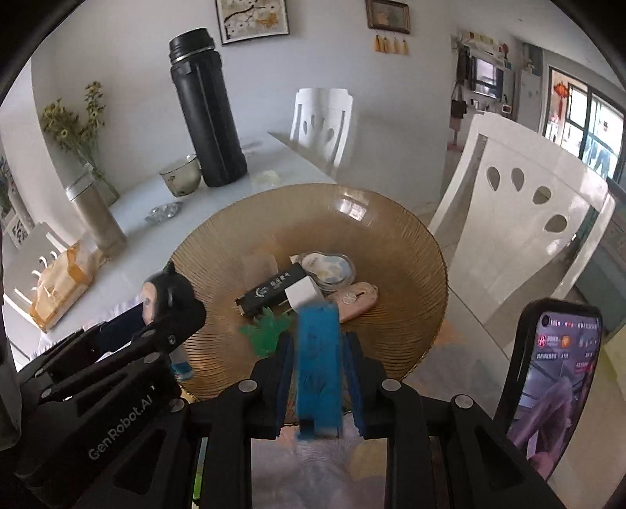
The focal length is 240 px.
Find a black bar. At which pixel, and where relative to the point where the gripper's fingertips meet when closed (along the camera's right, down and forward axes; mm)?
[273,292], offset (-43, -22, 109)

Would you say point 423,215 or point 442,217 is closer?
point 442,217

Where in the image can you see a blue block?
(317, 364)

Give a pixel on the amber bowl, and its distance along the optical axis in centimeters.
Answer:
(391, 234), 24.1 centimeters

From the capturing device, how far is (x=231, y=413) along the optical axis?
6.3 cm

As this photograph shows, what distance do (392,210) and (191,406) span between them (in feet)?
0.79

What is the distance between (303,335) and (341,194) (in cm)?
20.2

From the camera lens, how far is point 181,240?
1.229ft

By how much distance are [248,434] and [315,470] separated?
0.442 ft

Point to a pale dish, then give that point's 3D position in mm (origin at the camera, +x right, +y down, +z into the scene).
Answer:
(328, 268), at (15, -10, 260)

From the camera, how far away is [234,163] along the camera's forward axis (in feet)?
1.52

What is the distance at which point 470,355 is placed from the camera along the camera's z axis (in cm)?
19.1

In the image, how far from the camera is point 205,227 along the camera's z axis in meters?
0.26

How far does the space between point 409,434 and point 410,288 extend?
172 millimetres

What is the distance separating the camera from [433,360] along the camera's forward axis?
19.6 centimetres

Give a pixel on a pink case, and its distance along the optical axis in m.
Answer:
(354, 299), 0.235 m

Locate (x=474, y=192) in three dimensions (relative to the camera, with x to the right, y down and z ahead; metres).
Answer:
(0.357, -0.193, 0.431)

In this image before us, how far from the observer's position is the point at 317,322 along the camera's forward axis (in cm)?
12.6

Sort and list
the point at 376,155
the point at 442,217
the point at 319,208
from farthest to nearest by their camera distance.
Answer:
1. the point at 376,155
2. the point at 442,217
3. the point at 319,208

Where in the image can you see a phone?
(555, 384)

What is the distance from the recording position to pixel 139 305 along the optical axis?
0.439 ft

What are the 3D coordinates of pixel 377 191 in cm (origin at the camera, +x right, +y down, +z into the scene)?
(35.7, -49.5, 128.7)

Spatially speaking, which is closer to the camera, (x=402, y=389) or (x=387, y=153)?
(x=402, y=389)
